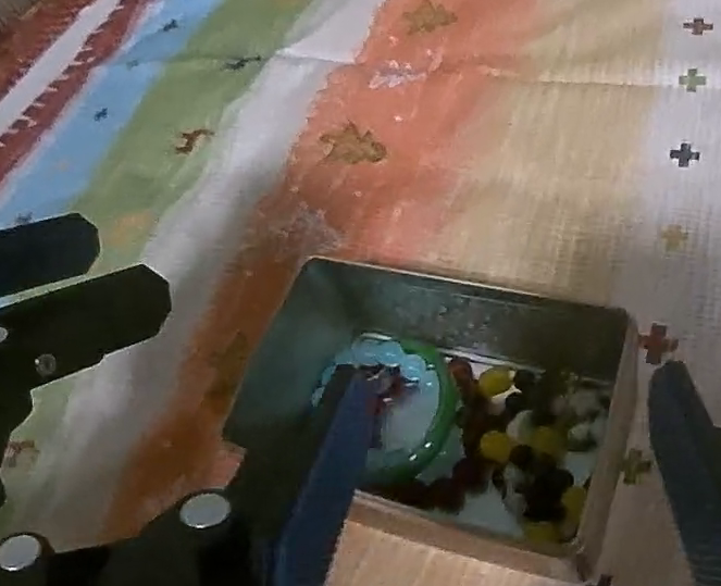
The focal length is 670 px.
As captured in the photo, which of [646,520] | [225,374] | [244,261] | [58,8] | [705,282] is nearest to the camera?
[646,520]

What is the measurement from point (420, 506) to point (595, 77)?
269 mm

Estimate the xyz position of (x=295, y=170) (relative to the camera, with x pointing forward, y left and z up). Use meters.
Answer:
(0.404, 0.041, 0.074)

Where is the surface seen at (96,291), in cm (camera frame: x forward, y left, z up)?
(15.0, 6.3, -0.1)

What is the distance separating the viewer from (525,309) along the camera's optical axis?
252 millimetres

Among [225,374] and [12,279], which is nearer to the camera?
[12,279]

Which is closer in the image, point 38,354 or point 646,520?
point 38,354

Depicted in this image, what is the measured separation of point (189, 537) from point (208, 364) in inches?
10.75

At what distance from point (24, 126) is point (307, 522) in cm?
60.5

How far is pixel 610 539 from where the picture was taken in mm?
243

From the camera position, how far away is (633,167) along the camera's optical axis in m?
0.331

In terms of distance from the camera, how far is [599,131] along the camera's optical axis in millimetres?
352

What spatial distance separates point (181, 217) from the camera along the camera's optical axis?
1.378ft

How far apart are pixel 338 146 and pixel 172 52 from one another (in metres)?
0.241

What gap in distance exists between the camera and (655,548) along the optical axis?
0.767 feet

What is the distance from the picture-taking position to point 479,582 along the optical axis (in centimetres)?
25.0

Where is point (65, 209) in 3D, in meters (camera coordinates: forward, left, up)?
(0.476, 0.229, 0.057)

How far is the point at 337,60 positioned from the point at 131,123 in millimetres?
183

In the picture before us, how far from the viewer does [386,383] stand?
30.8cm

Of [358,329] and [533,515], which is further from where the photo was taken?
[358,329]

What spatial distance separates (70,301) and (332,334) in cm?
17.5

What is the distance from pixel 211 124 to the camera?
46.5 centimetres

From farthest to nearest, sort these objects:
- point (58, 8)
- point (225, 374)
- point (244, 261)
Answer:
point (58, 8) > point (244, 261) > point (225, 374)
